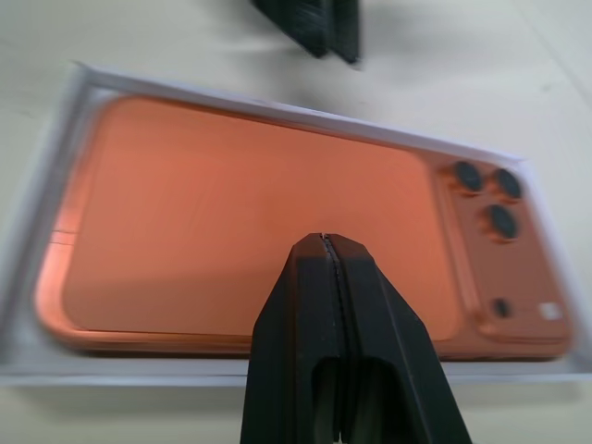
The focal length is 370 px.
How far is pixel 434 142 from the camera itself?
14.8 centimetres

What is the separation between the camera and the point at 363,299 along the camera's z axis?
0.067m

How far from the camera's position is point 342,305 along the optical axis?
0.218ft

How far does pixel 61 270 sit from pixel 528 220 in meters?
0.161

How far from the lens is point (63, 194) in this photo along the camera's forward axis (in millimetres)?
98

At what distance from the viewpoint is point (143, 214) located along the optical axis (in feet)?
0.320

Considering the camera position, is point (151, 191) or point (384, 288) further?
point (151, 191)

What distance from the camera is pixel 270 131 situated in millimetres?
123

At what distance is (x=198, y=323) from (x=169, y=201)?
35mm

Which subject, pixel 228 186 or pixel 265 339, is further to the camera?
pixel 228 186

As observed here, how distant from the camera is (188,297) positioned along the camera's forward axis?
0.090m

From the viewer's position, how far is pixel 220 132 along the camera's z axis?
0.117m

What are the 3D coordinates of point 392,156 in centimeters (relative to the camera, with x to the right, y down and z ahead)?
(3.8, -2.4, 13.7)

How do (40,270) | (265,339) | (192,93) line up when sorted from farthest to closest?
(192,93) > (40,270) > (265,339)

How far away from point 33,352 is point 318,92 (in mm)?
138

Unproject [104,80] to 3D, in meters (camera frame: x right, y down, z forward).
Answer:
(-0.060, -0.046, 0.117)

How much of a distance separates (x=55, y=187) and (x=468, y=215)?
13.6cm

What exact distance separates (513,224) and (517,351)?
0.156ft

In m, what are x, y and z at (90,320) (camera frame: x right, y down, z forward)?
(-0.046, 0.023, 0.083)

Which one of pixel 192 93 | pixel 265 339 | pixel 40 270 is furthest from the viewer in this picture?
pixel 192 93

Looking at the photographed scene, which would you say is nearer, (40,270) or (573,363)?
(40,270)

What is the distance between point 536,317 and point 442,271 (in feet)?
0.124

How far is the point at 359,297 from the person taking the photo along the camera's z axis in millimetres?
67
